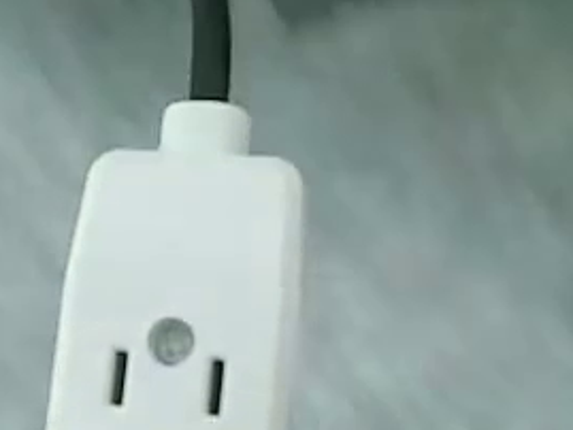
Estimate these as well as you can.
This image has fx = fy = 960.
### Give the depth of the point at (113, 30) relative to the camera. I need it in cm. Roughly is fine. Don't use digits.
twenty-three centimetres

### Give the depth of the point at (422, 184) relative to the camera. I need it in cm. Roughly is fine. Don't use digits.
twenty-two centimetres

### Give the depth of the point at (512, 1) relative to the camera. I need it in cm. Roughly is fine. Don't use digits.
twenty-one centimetres

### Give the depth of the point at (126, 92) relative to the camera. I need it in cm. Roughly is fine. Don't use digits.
twenty-three centimetres

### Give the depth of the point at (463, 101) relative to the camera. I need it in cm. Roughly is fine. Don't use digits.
twenty-two centimetres

